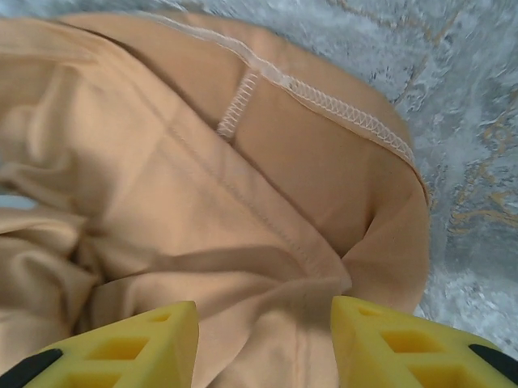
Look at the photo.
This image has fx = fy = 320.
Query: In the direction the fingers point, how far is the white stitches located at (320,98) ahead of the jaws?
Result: Approximately 0.071 metres.
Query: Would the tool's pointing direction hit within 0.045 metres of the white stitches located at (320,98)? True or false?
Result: False.
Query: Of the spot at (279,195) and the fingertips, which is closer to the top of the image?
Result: The spot at (279,195).
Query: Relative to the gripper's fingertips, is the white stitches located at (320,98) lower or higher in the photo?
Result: Higher.
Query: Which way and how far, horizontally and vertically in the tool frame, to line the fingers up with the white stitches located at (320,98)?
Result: Right: 0.025 metres, then up: 0.051 metres.
